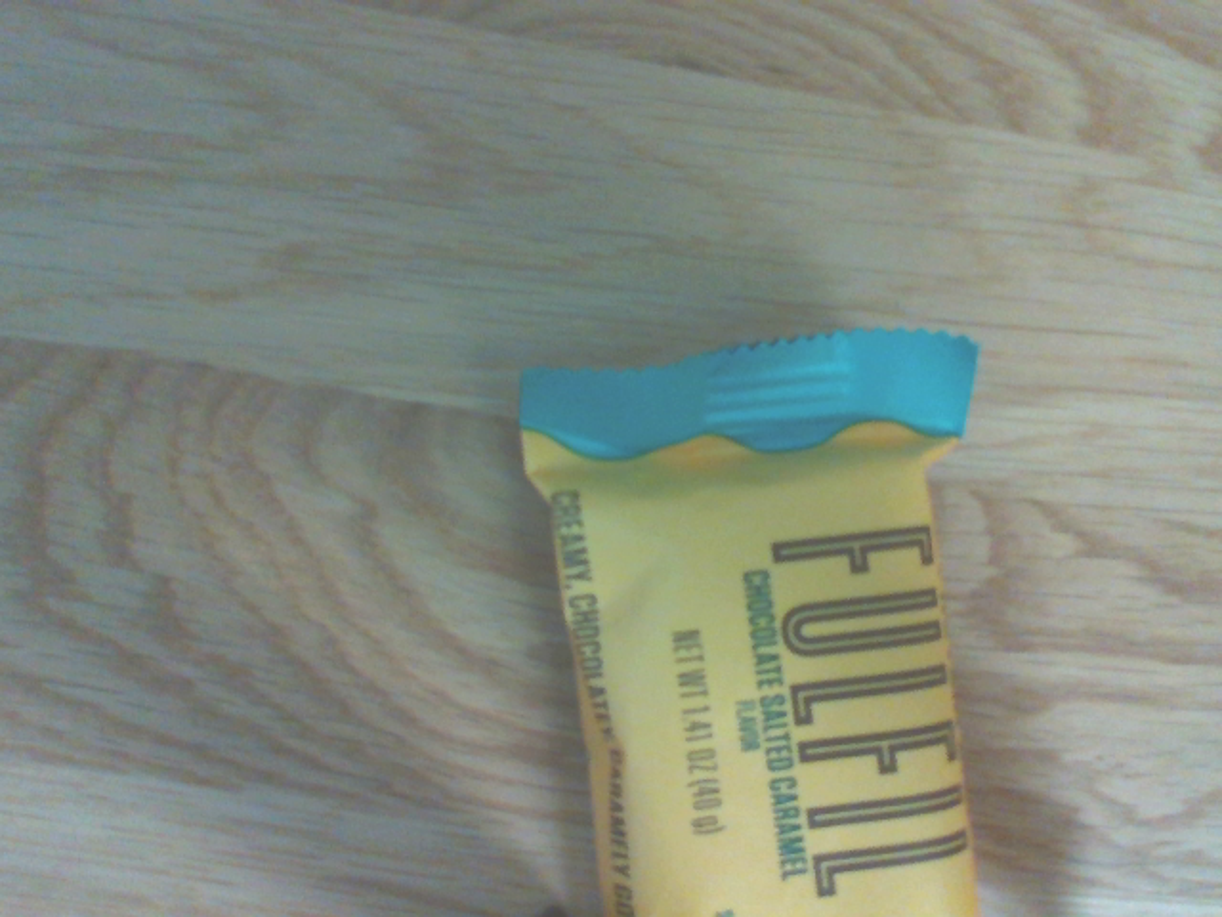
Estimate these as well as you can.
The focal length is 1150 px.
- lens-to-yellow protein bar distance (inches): 5.4
